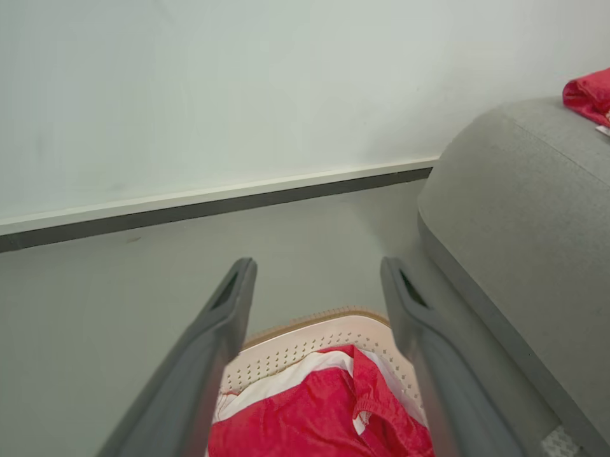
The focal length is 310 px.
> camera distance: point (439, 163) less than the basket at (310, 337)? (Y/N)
N
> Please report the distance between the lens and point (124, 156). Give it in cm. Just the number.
52.6
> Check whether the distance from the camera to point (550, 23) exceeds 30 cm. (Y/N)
Y
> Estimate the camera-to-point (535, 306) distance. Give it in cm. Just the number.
41.2
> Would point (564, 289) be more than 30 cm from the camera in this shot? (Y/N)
Y
